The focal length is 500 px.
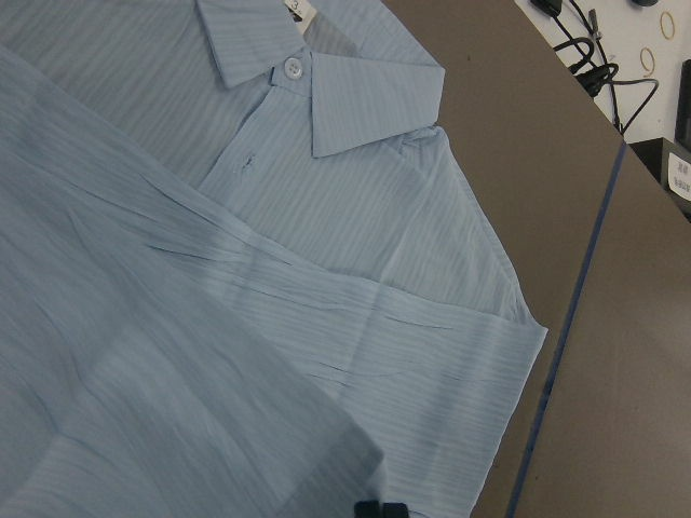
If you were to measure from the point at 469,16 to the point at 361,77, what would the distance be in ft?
0.413

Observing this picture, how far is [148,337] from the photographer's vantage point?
0.217 metres

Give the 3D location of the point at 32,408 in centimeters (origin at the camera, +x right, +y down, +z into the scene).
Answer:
(-13.5, 6.3, 21.5)

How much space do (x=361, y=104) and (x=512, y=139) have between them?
157 millimetres

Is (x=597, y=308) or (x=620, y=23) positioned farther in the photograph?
(x=620, y=23)

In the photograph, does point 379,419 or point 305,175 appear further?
point 379,419

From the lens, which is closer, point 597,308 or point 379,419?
point 379,419

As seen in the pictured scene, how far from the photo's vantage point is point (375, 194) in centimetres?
33.5

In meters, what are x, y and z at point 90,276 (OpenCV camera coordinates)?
(-0.113, 0.007, 0.221)

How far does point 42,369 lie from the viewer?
215 millimetres

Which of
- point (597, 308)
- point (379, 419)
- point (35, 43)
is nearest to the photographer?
point (35, 43)

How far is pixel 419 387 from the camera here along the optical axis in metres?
0.353

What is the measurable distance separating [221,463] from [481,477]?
236 millimetres

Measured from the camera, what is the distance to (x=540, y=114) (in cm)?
43.6

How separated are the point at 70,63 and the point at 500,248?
0.316 metres

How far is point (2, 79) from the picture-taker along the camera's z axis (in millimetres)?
220

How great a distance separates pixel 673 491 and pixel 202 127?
64.2cm

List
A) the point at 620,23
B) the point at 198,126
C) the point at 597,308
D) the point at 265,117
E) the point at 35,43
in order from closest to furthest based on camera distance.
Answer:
the point at 35,43 < the point at 198,126 < the point at 265,117 < the point at 597,308 < the point at 620,23

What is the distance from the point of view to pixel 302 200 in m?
0.305

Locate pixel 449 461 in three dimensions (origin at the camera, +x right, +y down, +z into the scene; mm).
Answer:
(74, 143, 359)

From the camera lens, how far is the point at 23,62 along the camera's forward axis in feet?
0.735

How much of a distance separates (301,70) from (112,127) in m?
0.116

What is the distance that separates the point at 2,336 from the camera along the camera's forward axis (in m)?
0.211
